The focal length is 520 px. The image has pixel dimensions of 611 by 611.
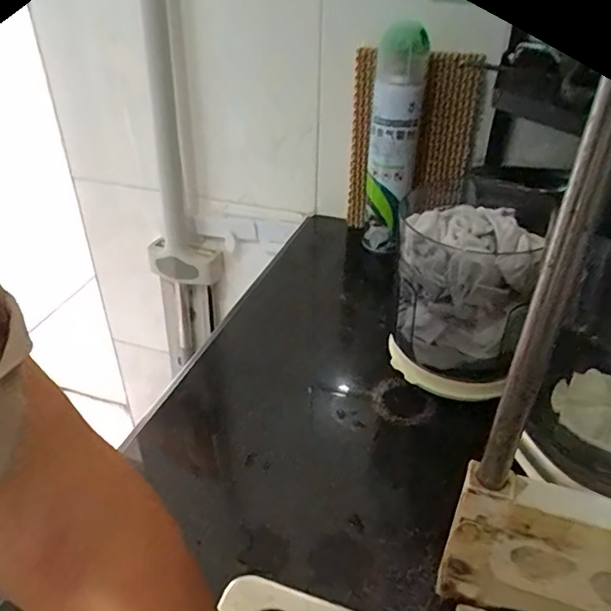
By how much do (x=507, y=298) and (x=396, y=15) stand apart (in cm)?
35.3

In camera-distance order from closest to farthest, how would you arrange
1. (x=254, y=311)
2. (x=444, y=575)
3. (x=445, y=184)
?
(x=444, y=575) < (x=445, y=184) < (x=254, y=311)

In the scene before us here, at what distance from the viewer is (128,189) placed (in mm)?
926

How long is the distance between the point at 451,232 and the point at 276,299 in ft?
1.777

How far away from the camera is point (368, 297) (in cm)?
82.4

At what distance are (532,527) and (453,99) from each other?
53.9cm

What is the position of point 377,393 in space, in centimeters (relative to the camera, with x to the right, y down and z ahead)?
(7.4, 9.1, 53.6)

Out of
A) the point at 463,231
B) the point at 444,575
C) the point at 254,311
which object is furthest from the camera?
the point at 254,311

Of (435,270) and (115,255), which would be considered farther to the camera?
(115,255)

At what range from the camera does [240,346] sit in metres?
1.019

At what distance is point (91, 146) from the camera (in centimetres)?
93.3

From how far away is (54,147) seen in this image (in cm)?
100.4

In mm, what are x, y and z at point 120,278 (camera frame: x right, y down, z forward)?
(-381, -56, 1070)

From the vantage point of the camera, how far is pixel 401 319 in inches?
20.38

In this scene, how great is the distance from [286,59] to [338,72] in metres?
0.097

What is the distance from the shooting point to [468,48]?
0.607 metres

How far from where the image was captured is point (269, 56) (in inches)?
30.05

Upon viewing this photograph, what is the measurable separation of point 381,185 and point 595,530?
1.674 ft

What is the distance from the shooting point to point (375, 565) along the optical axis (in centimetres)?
38.9

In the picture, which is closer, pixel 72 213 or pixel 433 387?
pixel 433 387

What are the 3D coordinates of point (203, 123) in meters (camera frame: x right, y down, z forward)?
(-0.169, -0.301, 0.861)

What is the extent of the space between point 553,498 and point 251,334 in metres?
0.749

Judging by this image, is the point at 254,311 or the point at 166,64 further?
the point at 254,311
